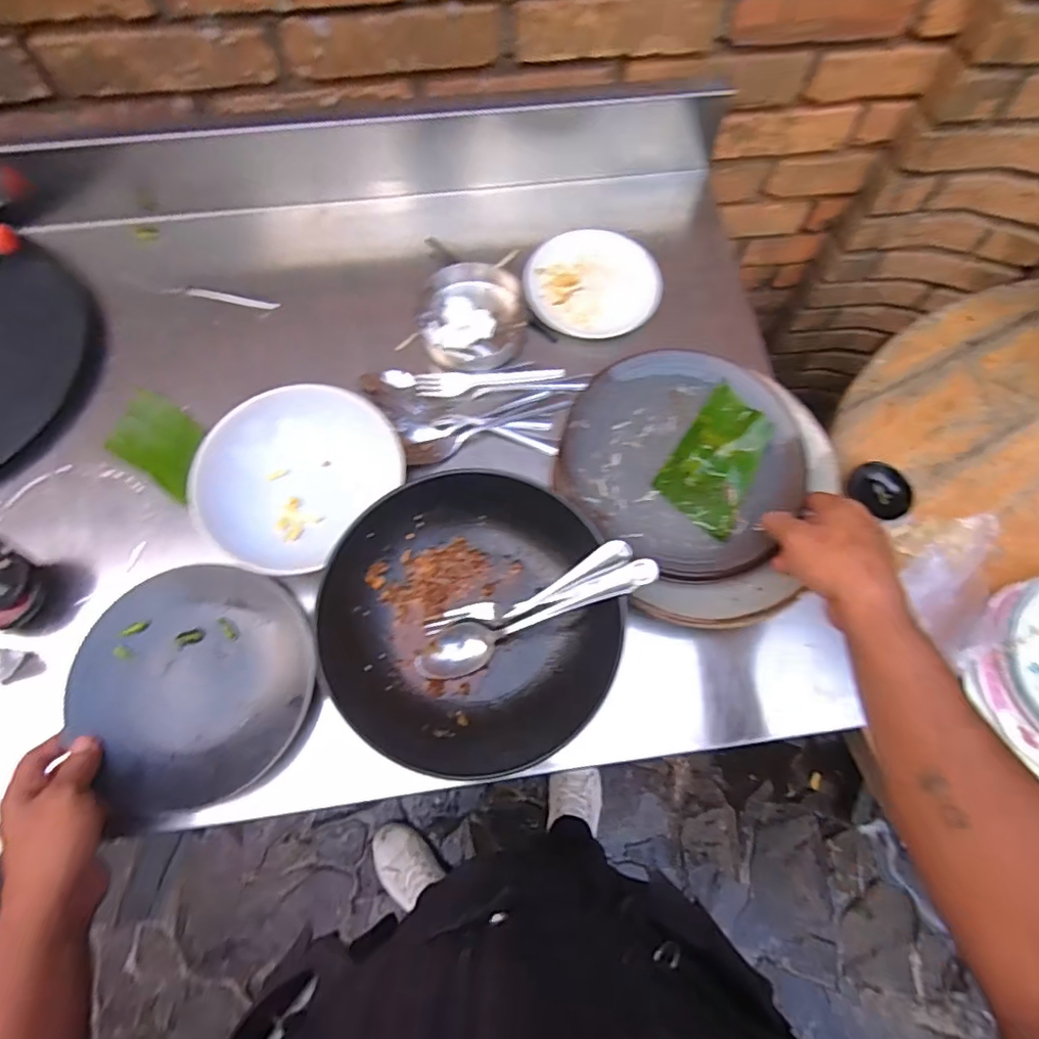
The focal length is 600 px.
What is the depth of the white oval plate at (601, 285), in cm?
68.4
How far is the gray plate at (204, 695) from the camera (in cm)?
52.2
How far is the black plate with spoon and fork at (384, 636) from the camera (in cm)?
50.3
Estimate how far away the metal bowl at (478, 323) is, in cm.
64.3
